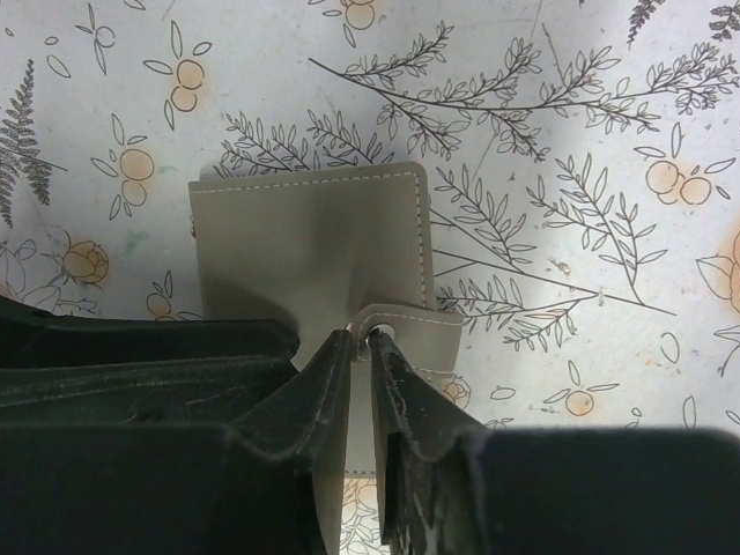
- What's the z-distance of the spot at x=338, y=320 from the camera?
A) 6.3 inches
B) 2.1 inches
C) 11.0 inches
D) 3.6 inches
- A) 6.3 inches
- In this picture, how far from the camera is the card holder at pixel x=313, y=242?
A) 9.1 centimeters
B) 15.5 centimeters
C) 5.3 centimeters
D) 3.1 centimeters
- B) 15.5 centimeters
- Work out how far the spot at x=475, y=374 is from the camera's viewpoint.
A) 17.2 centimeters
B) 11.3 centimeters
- A) 17.2 centimeters
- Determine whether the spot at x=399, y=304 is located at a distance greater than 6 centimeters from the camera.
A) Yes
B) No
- A) Yes
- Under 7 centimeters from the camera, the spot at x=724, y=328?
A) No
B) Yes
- A) No
